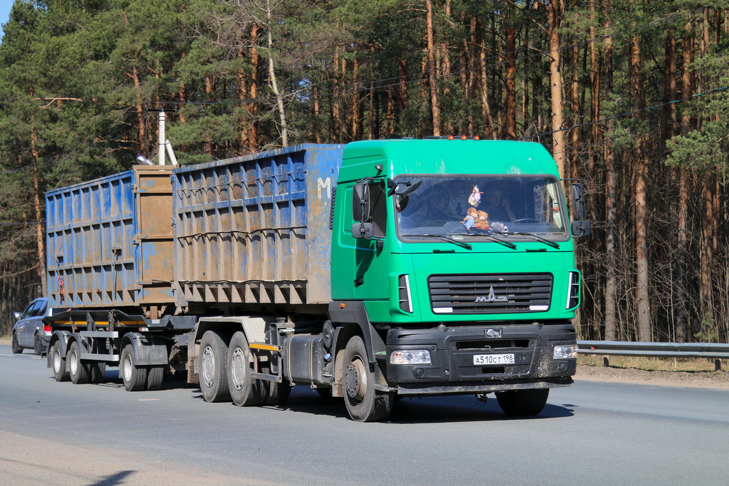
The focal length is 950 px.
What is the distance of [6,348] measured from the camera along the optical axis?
37.8 meters

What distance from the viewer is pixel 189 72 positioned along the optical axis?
38.2 meters

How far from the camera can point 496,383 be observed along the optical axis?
10688mm

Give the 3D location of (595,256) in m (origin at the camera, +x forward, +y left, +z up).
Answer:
(35.94, -8.73, -0.49)

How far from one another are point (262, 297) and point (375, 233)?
314cm

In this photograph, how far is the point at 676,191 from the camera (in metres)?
35.5

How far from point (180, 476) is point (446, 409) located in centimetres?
546

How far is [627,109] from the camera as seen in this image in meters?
30.8

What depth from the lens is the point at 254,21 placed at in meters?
38.1

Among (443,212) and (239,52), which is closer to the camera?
(443,212)

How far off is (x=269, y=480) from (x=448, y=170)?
4.51m

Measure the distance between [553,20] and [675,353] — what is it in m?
18.1

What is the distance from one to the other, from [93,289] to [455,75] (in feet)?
79.5

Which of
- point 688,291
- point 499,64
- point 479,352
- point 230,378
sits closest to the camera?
point 479,352

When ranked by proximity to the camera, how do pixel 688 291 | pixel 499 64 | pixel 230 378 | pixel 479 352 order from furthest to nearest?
pixel 499 64 → pixel 688 291 → pixel 230 378 → pixel 479 352

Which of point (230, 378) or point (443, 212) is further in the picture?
point (230, 378)

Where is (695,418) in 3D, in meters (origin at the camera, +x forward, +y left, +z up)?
(11.31, -3.95, -2.09)

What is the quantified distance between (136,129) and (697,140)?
33.3 metres

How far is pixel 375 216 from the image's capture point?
425 inches

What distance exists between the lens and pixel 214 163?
570 inches

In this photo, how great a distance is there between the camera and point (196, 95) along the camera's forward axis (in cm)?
4522

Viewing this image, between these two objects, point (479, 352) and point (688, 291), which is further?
point (688, 291)

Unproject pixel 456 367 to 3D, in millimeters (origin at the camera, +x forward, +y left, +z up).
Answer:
(10461, -1015, -1377)
